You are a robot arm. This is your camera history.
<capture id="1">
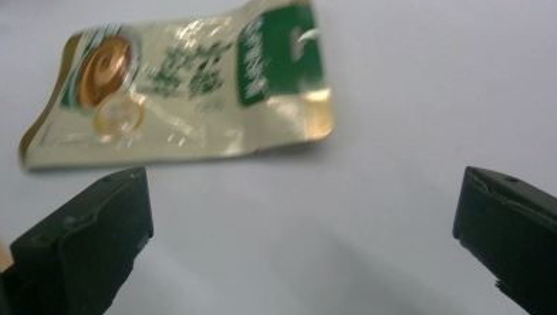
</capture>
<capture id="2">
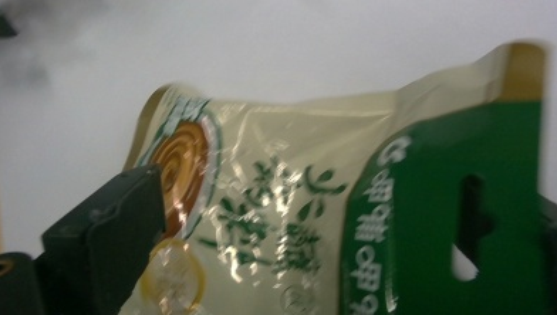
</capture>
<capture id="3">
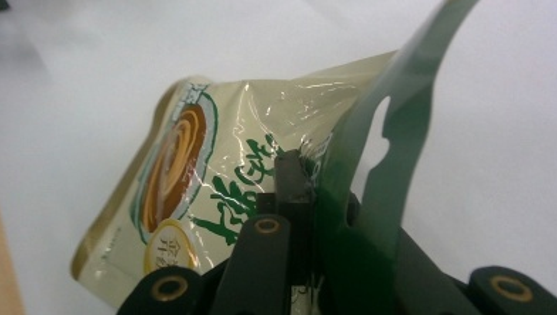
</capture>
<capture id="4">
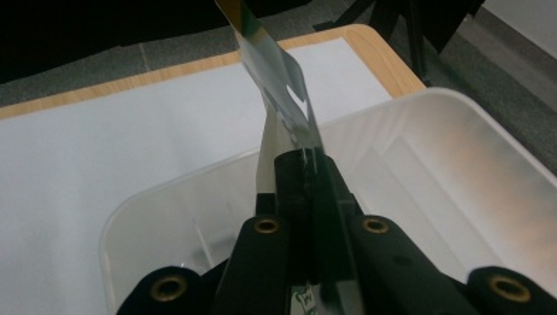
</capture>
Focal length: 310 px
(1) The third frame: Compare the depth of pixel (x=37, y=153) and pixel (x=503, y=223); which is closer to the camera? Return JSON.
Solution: {"result": "pixel (x=503, y=223)"}
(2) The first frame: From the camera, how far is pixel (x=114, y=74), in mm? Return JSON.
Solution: {"result_mm": 189}
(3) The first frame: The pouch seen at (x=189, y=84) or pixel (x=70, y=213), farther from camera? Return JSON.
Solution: {"result": "pouch seen at (x=189, y=84)"}
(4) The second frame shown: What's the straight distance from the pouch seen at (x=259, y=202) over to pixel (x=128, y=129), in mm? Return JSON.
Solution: {"result_mm": 107}
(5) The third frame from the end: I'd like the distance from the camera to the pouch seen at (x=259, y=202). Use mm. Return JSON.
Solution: {"result_mm": 124}
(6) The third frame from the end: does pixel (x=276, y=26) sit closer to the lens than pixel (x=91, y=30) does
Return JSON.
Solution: {"result": true}
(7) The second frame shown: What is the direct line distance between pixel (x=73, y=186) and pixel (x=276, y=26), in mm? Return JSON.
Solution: {"result_mm": 153}
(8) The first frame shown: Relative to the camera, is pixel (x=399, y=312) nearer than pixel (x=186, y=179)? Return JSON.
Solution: {"result": true}
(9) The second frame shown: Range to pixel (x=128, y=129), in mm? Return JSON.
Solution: {"result_mm": 183}
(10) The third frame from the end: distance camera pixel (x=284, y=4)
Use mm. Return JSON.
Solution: {"result_mm": 199}
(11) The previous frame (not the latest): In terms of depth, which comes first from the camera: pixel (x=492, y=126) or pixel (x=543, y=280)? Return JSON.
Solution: {"result": "pixel (x=543, y=280)"}
